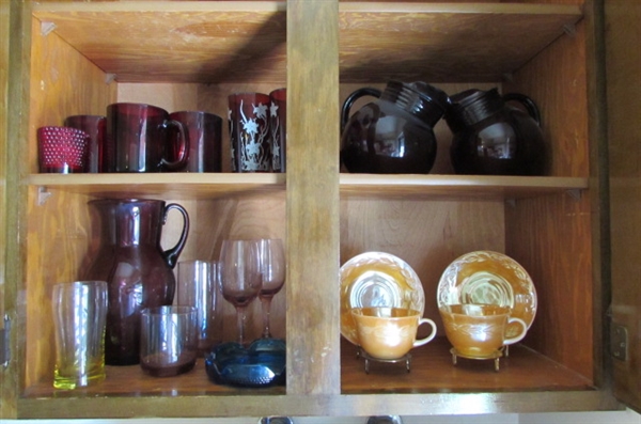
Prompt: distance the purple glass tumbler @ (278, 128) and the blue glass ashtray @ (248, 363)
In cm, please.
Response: 32.5 centimeters

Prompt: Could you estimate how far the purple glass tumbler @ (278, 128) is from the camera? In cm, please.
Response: 95.7 centimeters

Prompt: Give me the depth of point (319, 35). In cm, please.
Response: 86.4 centimeters

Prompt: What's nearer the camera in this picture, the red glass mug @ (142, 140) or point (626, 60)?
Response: point (626, 60)

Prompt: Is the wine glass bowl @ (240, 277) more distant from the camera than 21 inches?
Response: yes

